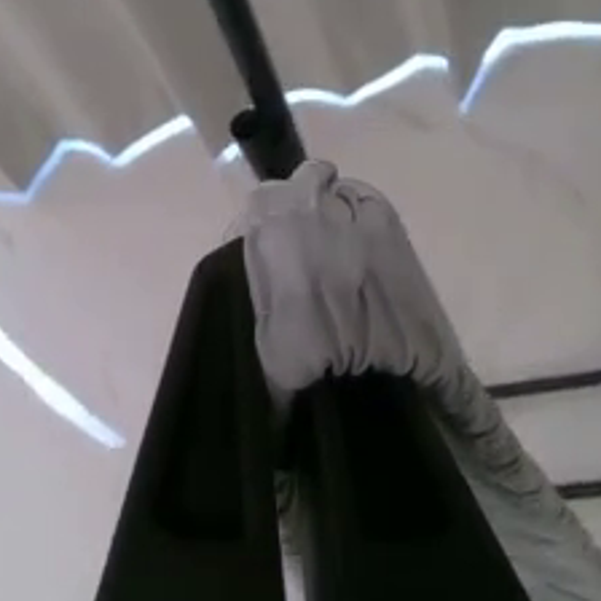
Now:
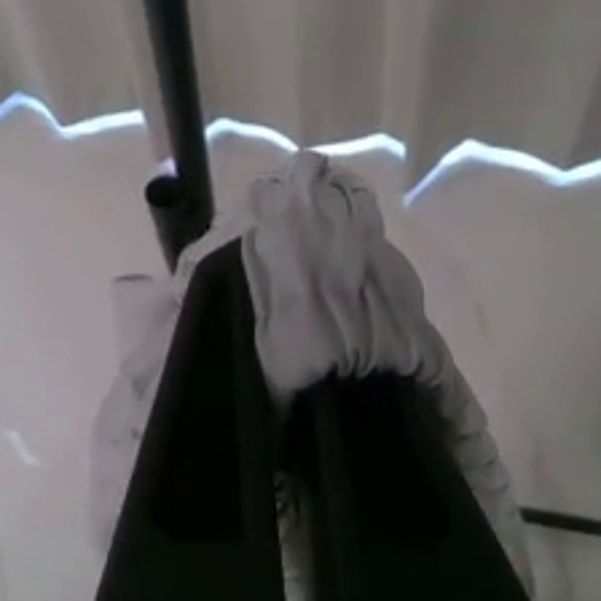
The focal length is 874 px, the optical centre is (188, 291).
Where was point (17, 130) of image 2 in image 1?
[72, 173]
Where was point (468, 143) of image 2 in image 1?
[505, 32]
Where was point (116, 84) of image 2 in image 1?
[151, 99]
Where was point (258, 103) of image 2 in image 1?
[291, 68]
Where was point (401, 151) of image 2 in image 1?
[443, 64]
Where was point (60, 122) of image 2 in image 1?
[109, 153]
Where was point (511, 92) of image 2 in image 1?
out of view
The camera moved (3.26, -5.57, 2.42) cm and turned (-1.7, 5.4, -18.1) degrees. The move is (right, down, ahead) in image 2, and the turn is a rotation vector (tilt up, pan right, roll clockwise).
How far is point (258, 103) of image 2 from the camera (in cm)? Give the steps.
Same point in image 1: (291, 68)
Lens distortion: small
Corrected for the turn = (291, 68) rotated by (1.7, -5.4, 18.1) degrees = (278, 73)
Parallax in y = 73 − 103 = -30 px
Pixels from centre = 73 − 291 = -218 px
Depth = (focal length × move down − pixels from centre × move ahead) / parallax = (874 × (-5.57) − (-218) × 2.42) / (-30) = (-4868.18 − (-527.56)) / (-30) = -4340.62 / (-30) = 144.7 cm
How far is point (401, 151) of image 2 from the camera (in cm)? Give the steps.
Same point in image 1: (443, 64)
Lens distortion: small
Corrected for the turn = (443, 64) rotated by (1.7, -5.4, 18.1) degrees = (419, 119)
Parallax in y = 119 − 151 = -32 px
Pixels from centre = 119 − 291 = -172 px
Depth = (focal length × move down − pixels from centre × move ahead) / parallax = (874 × (-5.57) − (-172) × 2.42) / (-32) = (-4868.18 − (-416.24)) / (-32) = -4451.94 / (-32) = 139.1 cm
